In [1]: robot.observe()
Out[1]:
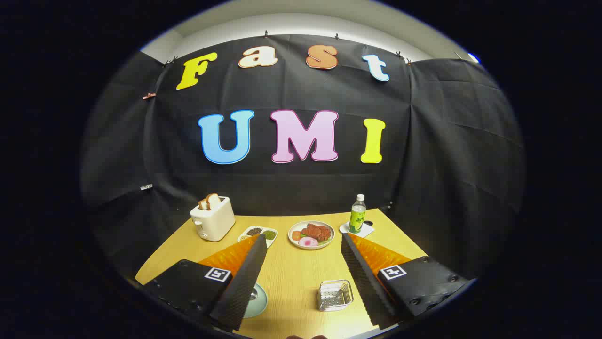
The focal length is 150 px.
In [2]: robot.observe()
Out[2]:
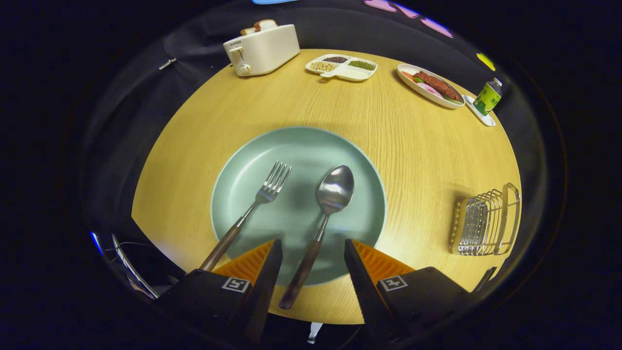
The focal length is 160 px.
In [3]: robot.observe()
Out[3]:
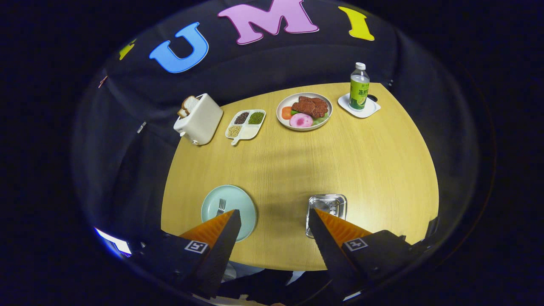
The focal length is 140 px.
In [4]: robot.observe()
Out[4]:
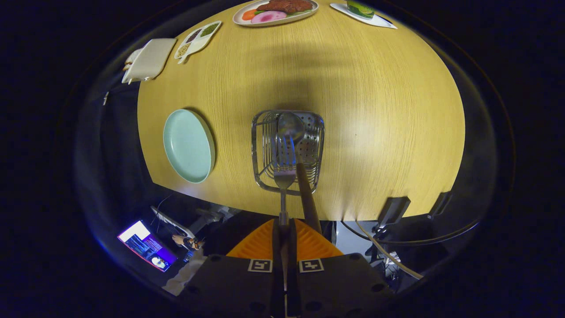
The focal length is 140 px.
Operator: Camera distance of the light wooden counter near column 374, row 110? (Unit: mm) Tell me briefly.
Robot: 181 millimetres.
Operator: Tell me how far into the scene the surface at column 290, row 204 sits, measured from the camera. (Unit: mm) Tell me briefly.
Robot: Looks like 294 millimetres.
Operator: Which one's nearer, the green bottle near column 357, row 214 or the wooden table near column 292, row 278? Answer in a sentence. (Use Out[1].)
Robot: The wooden table is closer to the camera.
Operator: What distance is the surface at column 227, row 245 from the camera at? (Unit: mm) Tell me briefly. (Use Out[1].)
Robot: Roughly 536 millimetres from the viewpoint.
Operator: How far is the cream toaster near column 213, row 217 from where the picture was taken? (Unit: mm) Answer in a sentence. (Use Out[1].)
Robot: I'd estimate 534 millimetres.
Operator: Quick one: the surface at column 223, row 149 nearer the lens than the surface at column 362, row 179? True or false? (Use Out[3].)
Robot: false
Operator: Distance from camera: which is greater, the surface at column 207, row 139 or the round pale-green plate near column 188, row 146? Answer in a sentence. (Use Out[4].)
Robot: I'd go with the round pale-green plate near column 188, row 146.
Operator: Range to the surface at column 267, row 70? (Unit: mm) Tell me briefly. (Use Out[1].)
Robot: Close to 656 millimetres.
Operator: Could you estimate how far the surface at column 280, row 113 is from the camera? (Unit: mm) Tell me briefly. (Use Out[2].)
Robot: Estimated at 245 millimetres.
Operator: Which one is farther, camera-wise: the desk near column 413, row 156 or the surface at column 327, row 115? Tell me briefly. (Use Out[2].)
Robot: The surface at column 327, row 115, I'd say.
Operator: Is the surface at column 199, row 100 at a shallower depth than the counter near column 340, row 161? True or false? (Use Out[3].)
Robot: false
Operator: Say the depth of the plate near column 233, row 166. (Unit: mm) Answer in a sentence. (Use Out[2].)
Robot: I'd say 185 millimetres.
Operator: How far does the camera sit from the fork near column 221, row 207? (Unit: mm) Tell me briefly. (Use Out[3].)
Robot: About 386 millimetres.
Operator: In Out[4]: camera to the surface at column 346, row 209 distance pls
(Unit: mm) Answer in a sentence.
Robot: I'd say 260 millimetres.
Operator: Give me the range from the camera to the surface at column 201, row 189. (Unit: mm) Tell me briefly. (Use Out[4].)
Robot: Approximately 364 millimetres.
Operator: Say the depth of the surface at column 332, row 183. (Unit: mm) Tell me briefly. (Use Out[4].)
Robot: Estimated at 248 millimetres.
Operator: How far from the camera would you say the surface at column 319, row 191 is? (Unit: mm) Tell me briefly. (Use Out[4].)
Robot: About 260 millimetres.
